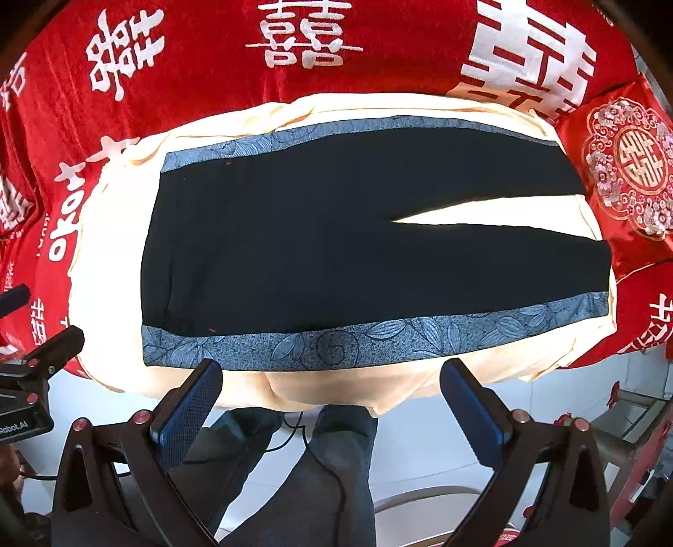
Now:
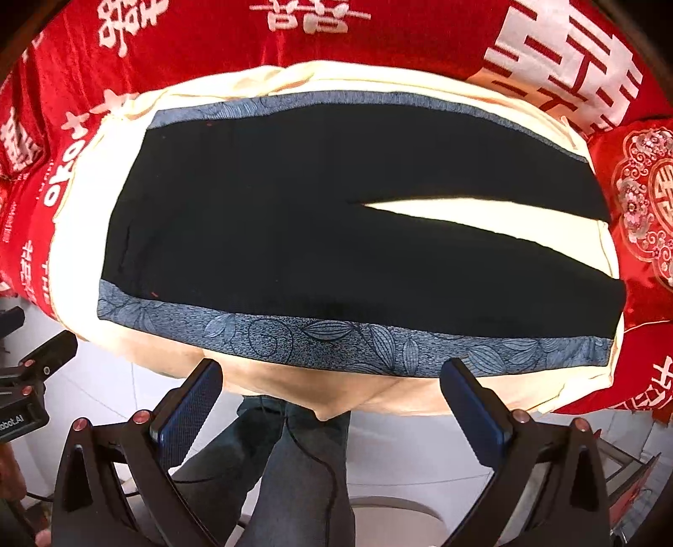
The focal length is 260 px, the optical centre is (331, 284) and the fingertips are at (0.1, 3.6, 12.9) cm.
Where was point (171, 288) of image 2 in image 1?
[226, 321]
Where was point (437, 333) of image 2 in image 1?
[470, 314]
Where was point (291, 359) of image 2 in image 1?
[359, 362]
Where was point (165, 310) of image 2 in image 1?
[227, 343]
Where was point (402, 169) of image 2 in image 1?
[415, 186]
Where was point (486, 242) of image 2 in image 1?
[492, 235]
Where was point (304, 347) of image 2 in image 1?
[368, 349]
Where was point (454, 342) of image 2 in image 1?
[485, 318]
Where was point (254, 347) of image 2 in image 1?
[323, 358]
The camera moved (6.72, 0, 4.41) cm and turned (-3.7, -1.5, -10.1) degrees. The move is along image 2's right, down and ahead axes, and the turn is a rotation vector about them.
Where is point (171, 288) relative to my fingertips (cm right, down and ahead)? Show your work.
Match in image 1: (226, 321)
Lens distortion: too large to triangulate
Estimated depth ≈ 26.3 cm
Right of the camera ≈ -18.8 cm
Down from the camera ≈ 0.5 cm
Offset = (right, down, depth) − fingertips = (-18.8, 0.5, 26.3) − (0.1, 3.6, 12.9) = (-18.9, -3.1, 13.4) cm
Between the fingers? no
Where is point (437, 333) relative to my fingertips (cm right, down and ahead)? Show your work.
Match in image 1: (470, 314)
Lens distortion: too large to triangulate
Estimated depth ≈ 24.2 cm
Right of the camera ≈ 10.6 cm
Down from the camera ≈ 4.9 cm
Offset = (right, down, depth) − fingertips = (10.6, 4.9, 24.2) − (0.1, 3.6, 12.9) = (10.5, 1.3, 11.3) cm
Between the fingers? no
